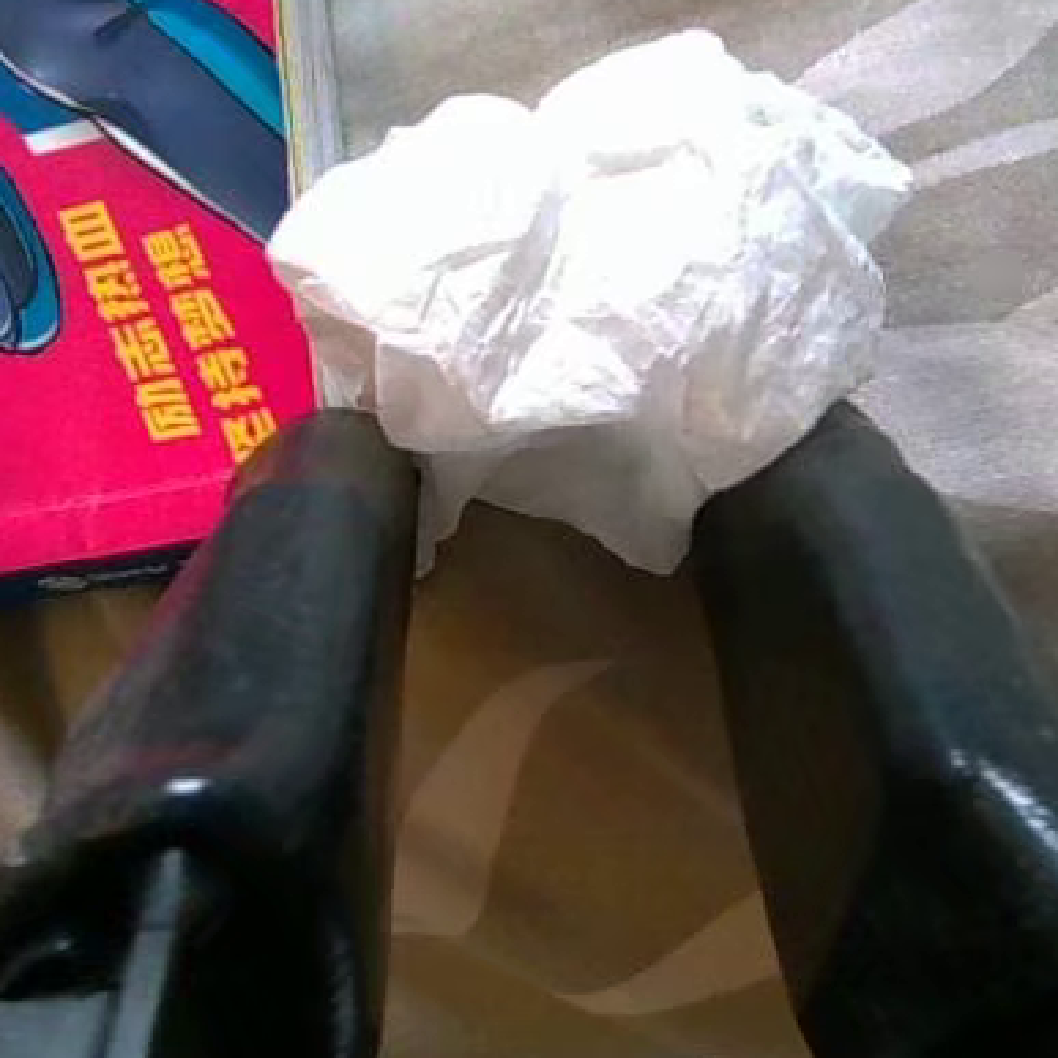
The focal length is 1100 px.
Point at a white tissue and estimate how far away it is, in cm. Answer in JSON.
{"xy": [591, 302], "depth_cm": 7.7}
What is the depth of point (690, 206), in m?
0.081
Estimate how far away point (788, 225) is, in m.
0.085
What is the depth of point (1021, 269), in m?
0.100
